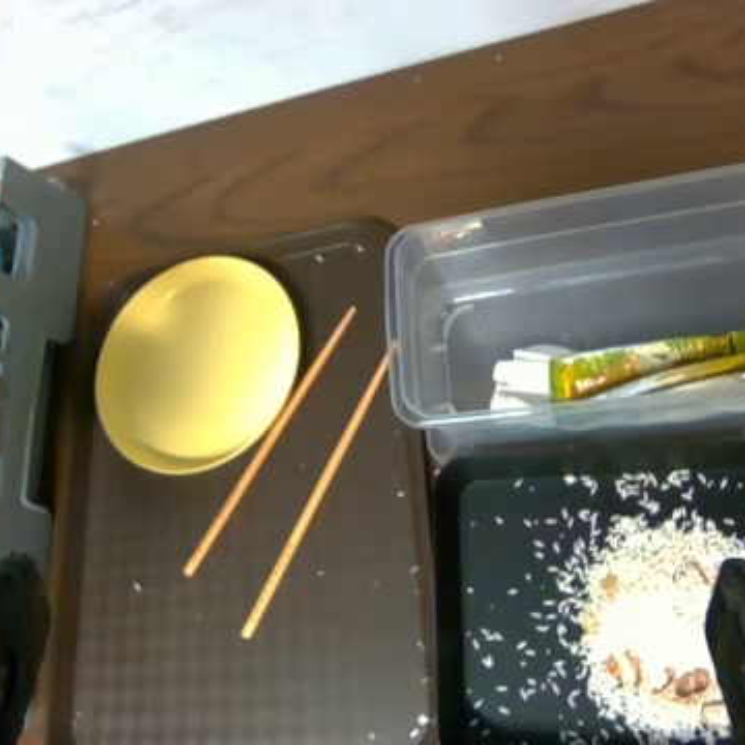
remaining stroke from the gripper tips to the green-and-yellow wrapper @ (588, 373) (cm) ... 31.7
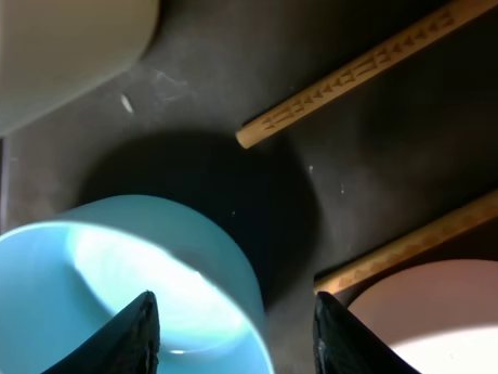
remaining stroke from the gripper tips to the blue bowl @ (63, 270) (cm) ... 6.4
